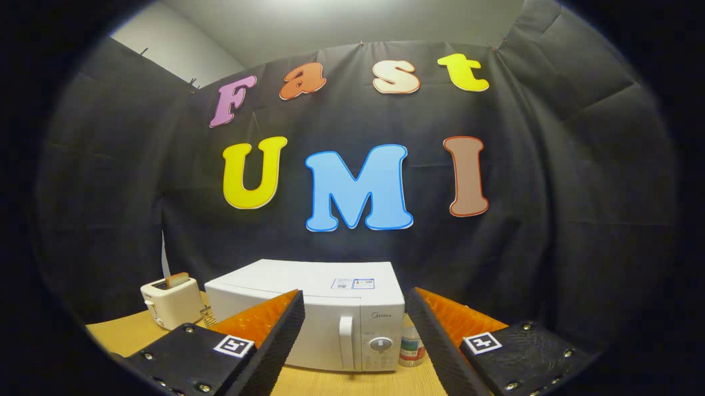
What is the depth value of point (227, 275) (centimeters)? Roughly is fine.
About 43 centimeters from the camera.
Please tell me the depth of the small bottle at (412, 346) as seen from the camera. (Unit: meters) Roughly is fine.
Somewhere near 0.32 meters.
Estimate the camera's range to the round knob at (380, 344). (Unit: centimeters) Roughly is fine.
That's 30 centimeters.
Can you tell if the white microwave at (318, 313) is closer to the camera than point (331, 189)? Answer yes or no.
yes
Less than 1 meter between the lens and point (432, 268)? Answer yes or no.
yes
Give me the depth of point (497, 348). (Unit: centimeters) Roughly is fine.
About 5 centimeters from the camera.
